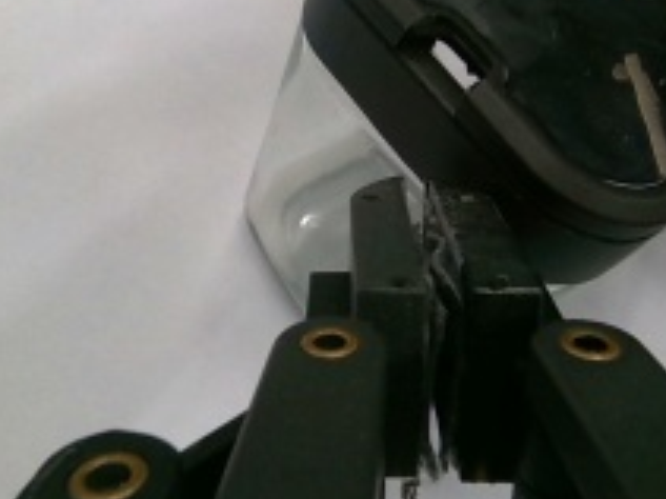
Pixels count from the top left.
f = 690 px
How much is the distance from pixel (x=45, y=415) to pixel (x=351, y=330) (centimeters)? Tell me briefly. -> distance from pixel (x=45, y=415) to pixel (x=351, y=330) is roughly 9.2 cm
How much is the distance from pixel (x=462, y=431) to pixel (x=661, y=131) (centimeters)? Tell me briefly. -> distance from pixel (x=462, y=431) to pixel (x=661, y=131) is roughly 6.3 cm
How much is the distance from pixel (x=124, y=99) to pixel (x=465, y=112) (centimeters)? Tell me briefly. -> distance from pixel (x=124, y=99) to pixel (x=465, y=112) is roughly 11.2 cm
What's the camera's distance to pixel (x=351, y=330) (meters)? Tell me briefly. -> The estimated depth of pixel (x=351, y=330) from the camera is 0.076 m.
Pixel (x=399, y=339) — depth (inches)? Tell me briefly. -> In camera coordinates, pixel (x=399, y=339) has a depth of 3.1 in.
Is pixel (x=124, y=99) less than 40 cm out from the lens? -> yes
